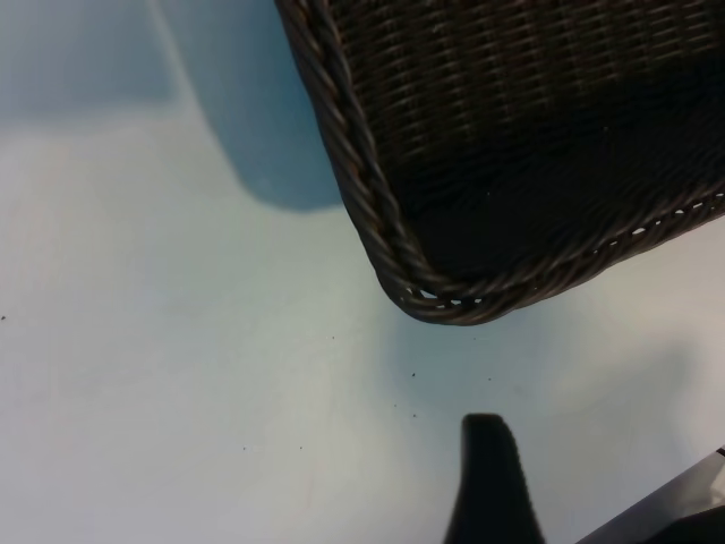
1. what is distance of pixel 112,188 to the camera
31.7 cm
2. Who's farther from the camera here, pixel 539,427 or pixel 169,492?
Pixel 539,427
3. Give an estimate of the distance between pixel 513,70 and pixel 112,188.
24.0 cm
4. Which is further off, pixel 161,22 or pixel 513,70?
Pixel 513,70
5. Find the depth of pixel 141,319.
33.7 cm
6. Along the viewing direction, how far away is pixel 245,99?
32.9 cm
